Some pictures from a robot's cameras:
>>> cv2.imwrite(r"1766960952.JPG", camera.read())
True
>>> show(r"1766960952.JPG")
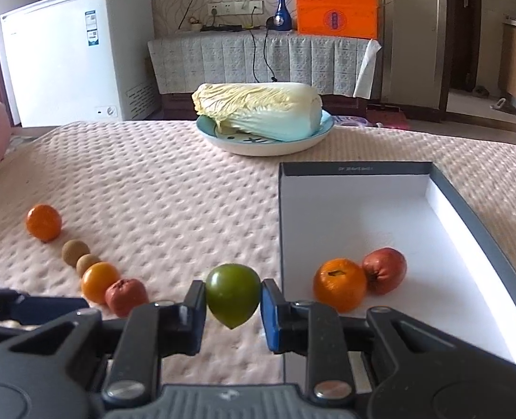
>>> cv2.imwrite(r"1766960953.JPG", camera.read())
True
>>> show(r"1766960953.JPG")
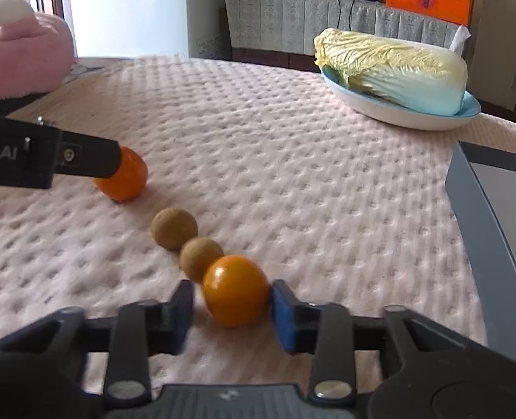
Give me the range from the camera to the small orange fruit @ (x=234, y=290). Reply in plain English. Close to 14.4 cm.
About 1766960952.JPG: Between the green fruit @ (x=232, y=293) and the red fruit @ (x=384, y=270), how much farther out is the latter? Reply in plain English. The red fruit @ (x=384, y=270) sits 10.4 cm further back.
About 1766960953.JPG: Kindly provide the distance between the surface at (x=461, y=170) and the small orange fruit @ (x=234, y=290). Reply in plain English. 19.1 cm or so.
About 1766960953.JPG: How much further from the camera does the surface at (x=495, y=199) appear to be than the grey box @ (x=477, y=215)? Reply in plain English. Close to 5.2 cm.
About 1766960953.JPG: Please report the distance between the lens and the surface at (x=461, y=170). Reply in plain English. Depth: 22.9 cm.
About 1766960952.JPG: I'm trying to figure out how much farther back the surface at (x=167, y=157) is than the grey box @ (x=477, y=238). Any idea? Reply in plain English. by 22.7 cm
